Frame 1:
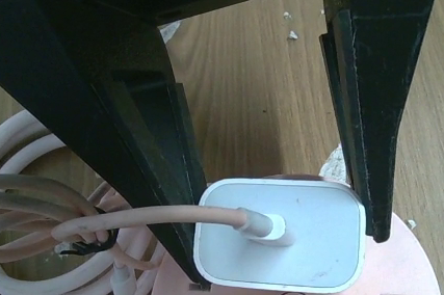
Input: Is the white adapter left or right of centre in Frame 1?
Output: Right
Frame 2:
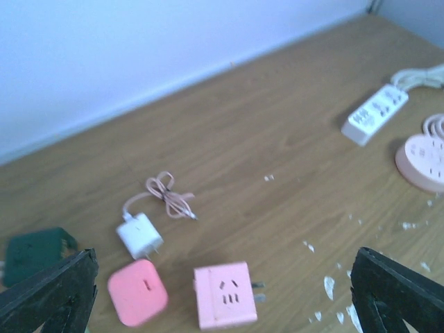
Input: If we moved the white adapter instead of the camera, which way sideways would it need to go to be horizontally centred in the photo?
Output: Right
